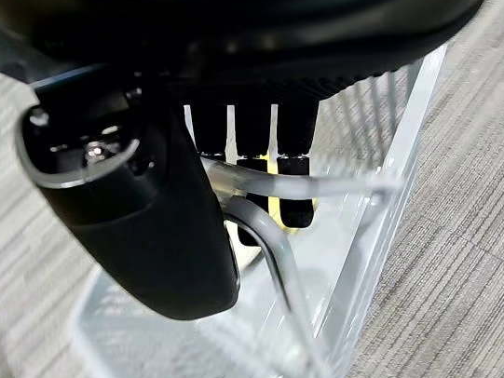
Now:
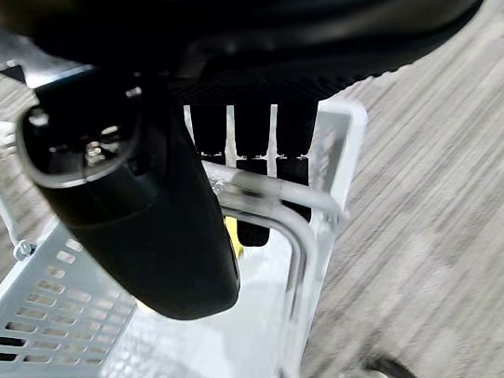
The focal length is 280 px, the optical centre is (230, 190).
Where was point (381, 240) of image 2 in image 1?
hidden
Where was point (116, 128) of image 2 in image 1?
on the gripper
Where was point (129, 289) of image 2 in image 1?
on the gripper
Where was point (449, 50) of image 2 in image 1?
hidden
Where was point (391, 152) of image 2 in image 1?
hidden
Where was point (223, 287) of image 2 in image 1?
on the gripper
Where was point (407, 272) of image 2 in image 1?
hidden
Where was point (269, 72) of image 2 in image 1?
on the gripper
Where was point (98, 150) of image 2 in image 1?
on the gripper
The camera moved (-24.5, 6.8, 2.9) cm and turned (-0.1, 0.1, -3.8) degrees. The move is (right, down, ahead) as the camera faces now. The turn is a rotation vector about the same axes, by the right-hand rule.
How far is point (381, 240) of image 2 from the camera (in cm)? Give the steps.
Same point in image 1: hidden, so can't triangulate
Estimated depth ≈ 62.0 cm
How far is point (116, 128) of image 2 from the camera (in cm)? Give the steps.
Same point in image 1: it moves with the camera, so can't triangulate
Estimated depth ≈ 5.5 cm
